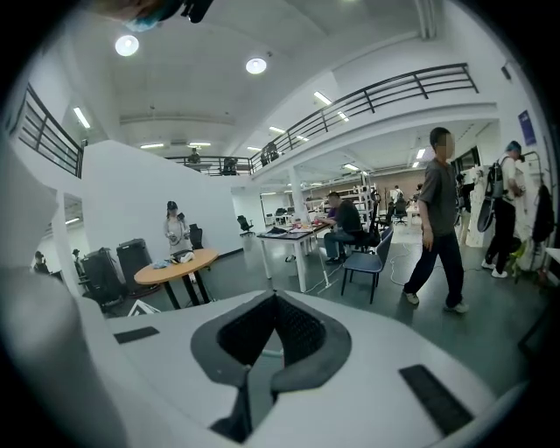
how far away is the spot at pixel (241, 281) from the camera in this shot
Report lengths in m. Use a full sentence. The spot at pixel (241, 281) has a depth from the camera of 2.034 m.
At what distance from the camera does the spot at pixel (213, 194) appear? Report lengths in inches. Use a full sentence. The spot at pixel (213, 194) is at a depth of 122.4 in.
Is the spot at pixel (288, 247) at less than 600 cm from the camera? yep
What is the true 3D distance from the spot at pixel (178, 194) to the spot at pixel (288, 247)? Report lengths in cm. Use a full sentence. The estimated distance from the spot at pixel (288, 247) to the spot at pixel (178, 194) is 295.0 cm.
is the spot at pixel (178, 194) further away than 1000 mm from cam yep
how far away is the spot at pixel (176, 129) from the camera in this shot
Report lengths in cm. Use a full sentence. The spot at pixel (176, 129) lies at roughly 354.4 cm from the camera.
